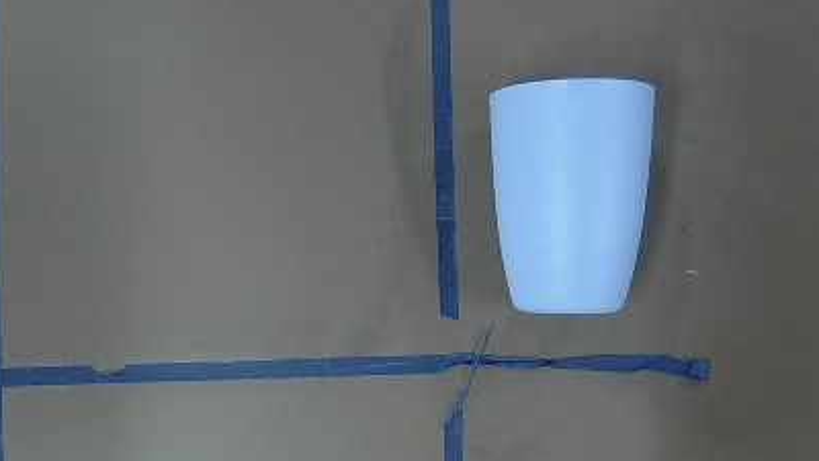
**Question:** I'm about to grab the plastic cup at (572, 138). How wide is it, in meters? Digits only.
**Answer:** 0.070

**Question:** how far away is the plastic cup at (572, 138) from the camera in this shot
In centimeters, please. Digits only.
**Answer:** 43.7

